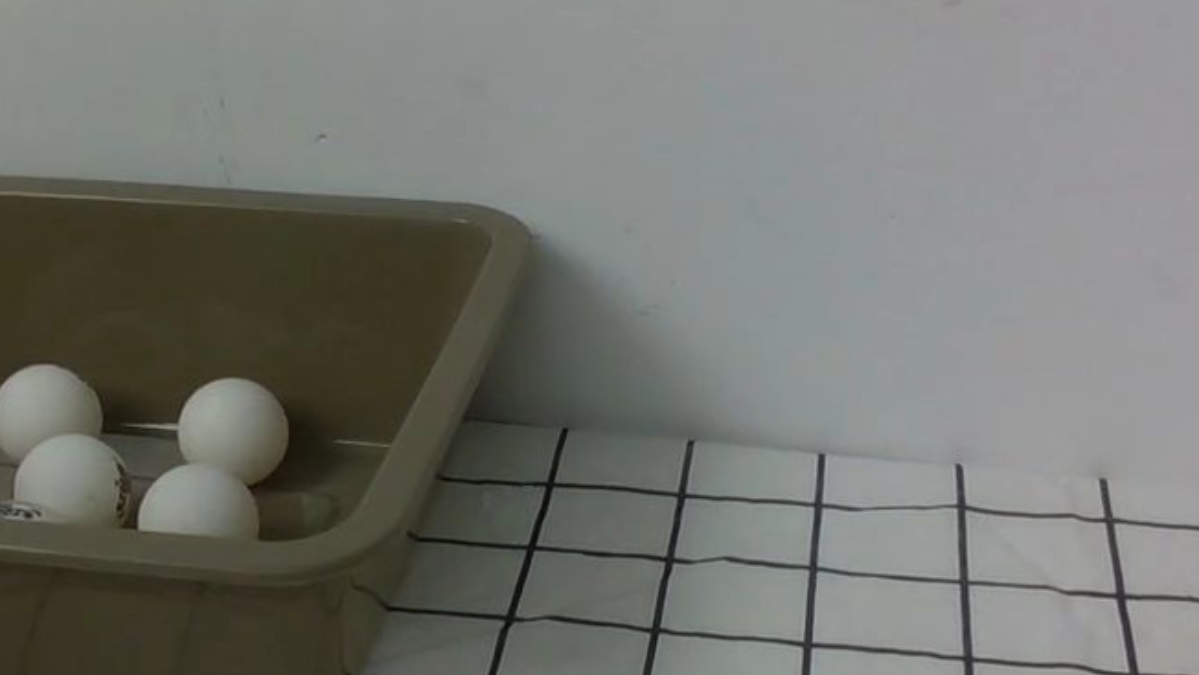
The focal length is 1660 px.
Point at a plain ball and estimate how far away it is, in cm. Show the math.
Pixel: (230, 420)
Edges: (184, 408), (286, 446)
Span in the image = √((286 − 184)² + (446 − 408)²) = 109 px
Real span ≈ 3.9 cm
Depth = focal length × real span ÷ span in the image = 1660 × 3.9 ÷ 109 = 59.4 cm
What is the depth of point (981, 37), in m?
0.523
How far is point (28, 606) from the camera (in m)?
0.471
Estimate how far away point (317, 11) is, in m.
0.574
